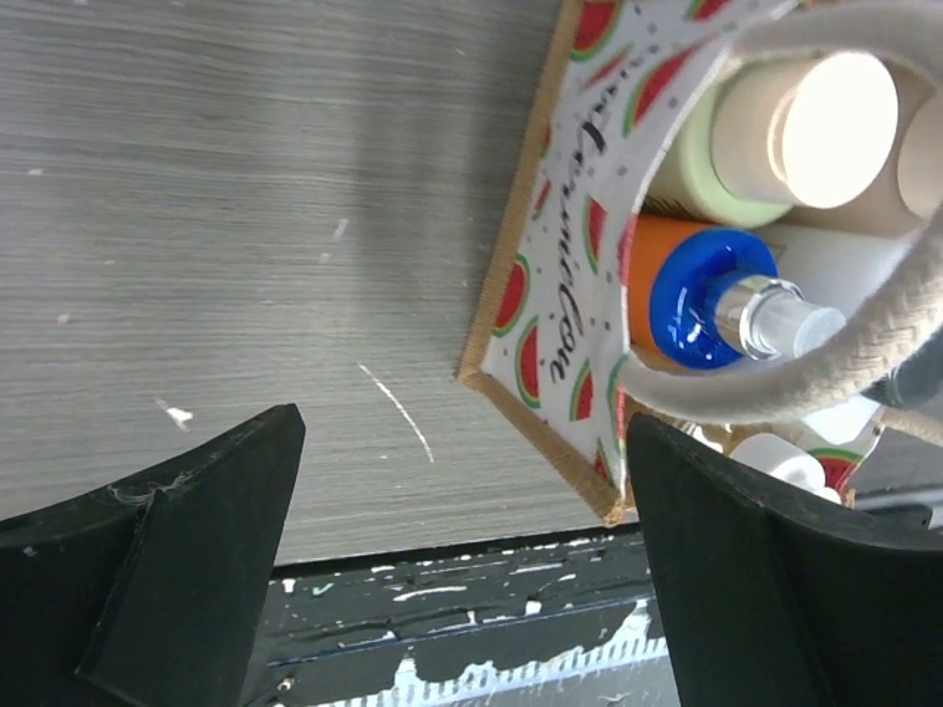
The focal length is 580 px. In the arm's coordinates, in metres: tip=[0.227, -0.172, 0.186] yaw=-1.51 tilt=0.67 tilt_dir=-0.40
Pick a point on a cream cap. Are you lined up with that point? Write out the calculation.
Cream cap: pixel (803, 131)
Going straight down, the gripper lands at: (357, 297)
Error right in the picture: about 0.116 m
Error up in the picture: about 0.076 m
Picture right, in the arm's axes = (cos(yaw), sin(yaw)) = (cos(-1.51), sin(-1.51)) = (0.061, -0.998)
Picture up, in the arm's axes = (-sin(yaw), cos(yaw)) = (0.998, 0.061)
Move = error right * picture right + error up * picture up = 0.116 * (0.061, -0.998) + 0.076 * (0.998, 0.061) = (0.083, -0.111) m
Target = tip + move = (0.227, -0.172) + (0.083, -0.111) = (0.310, -0.283) m
Length of the move = sqrt(0.083^2 + (-0.111)^2) = 0.139 m
Lined up (within 0.02 m)? 0.139 >= 0.02, so no
